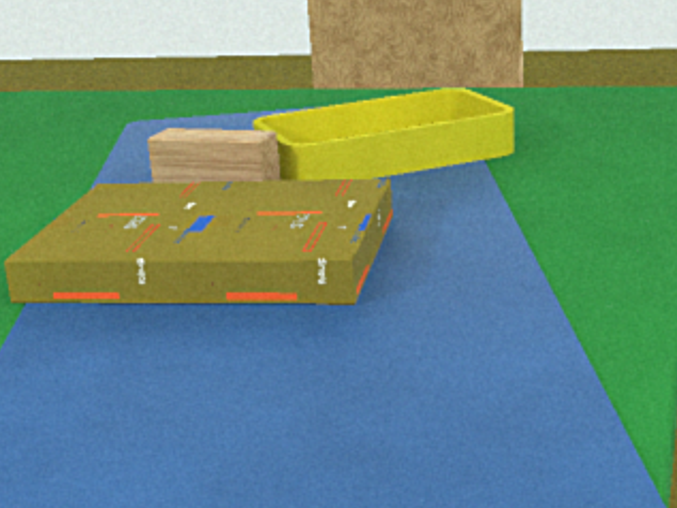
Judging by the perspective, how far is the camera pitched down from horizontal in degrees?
20
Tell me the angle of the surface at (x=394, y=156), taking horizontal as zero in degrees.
90
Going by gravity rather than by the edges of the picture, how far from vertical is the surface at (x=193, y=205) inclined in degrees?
90
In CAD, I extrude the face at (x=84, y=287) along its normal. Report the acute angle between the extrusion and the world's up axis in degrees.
90
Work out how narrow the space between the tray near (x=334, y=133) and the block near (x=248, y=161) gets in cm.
0.5
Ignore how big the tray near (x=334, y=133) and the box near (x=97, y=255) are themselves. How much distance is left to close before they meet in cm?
5.2
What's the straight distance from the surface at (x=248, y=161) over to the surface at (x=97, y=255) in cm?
14.7
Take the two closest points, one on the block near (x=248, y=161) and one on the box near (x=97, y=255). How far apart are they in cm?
3.0
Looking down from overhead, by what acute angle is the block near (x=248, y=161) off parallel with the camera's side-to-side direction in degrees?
22
